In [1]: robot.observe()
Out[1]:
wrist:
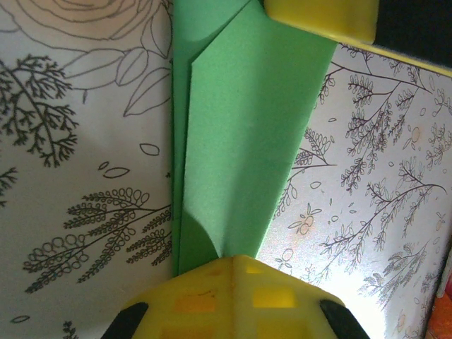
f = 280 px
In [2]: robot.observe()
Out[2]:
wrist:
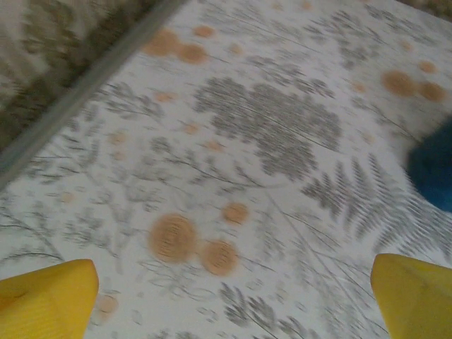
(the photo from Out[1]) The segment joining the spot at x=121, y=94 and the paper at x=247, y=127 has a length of 38 millimeters.
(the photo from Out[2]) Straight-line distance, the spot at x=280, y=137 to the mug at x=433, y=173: 139 millimeters.
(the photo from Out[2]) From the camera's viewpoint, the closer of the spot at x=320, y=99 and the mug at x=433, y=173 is the mug at x=433, y=173.
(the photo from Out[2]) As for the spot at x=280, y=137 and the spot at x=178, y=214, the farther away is the spot at x=280, y=137.
